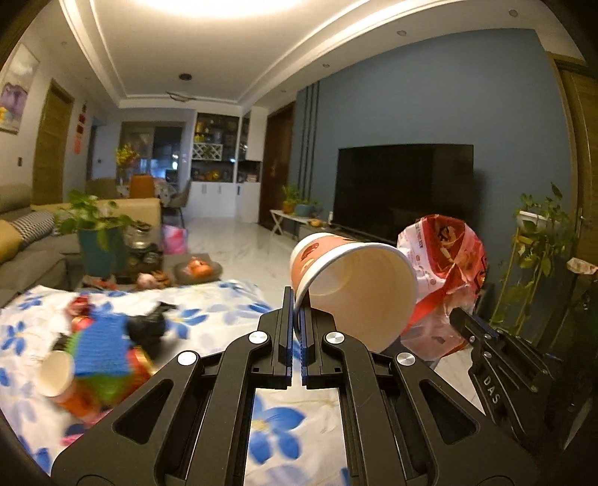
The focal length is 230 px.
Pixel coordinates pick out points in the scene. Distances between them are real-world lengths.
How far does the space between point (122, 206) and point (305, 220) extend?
1.972 m

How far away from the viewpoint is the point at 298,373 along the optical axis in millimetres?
288

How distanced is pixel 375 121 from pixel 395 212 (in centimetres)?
98.0

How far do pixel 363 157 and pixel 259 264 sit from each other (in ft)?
4.904

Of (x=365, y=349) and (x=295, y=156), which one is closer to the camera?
(x=365, y=349)

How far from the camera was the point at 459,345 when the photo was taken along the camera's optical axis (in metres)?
0.161

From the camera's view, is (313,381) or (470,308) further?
(470,308)

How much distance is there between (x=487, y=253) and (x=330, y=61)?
2.616 m

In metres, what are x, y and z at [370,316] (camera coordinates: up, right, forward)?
(-0.054, 0.051, 0.145)

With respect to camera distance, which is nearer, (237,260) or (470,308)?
(470,308)

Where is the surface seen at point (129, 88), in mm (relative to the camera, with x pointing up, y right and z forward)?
(2782, -3090, 2620)

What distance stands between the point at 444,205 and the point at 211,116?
480.3 centimetres

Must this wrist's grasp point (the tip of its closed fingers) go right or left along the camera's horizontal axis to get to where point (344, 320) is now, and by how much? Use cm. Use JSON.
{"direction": "right", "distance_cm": 3.4}

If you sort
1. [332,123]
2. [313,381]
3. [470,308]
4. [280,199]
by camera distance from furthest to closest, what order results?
[280,199], [332,123], [470,308], [313,381]

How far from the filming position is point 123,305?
1.259 ft

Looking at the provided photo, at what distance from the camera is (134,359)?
0.591 feet

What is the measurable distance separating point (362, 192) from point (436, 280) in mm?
1961

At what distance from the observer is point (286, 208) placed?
9.681ft

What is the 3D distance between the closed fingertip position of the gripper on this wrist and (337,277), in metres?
0.052

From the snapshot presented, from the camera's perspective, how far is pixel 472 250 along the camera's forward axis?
0.611ft

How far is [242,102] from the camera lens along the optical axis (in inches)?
166.32

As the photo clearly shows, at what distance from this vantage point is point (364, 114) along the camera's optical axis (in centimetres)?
206.8

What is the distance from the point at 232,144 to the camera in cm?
463.0

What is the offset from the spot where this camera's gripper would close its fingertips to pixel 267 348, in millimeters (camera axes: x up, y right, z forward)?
(-6, -11, -54)

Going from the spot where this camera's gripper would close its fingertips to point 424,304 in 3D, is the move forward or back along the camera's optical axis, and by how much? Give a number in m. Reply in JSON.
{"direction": "forward", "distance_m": 0.056}

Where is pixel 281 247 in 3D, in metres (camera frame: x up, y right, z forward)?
(-0.114, -0.195, 2.974)

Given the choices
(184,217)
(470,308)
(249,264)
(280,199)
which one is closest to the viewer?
(470,308)
